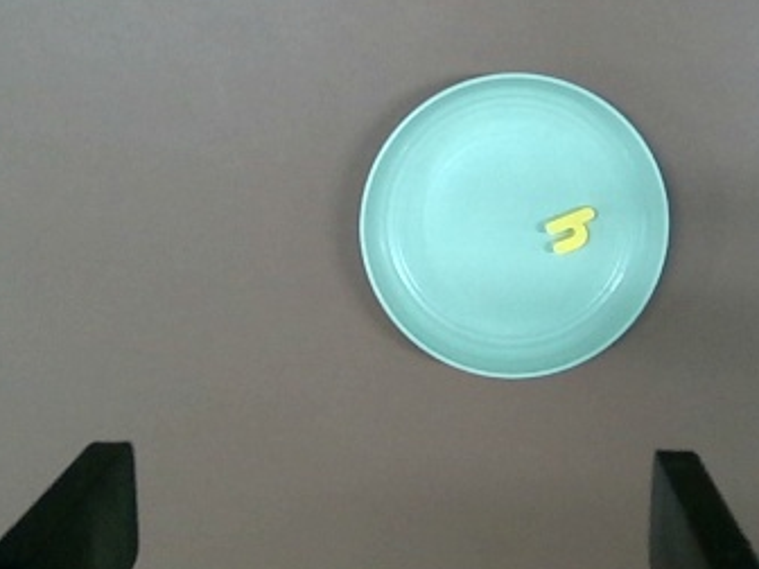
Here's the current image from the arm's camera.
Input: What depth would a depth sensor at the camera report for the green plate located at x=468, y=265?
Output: 23.2 inches
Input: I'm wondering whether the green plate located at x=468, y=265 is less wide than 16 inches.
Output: yes
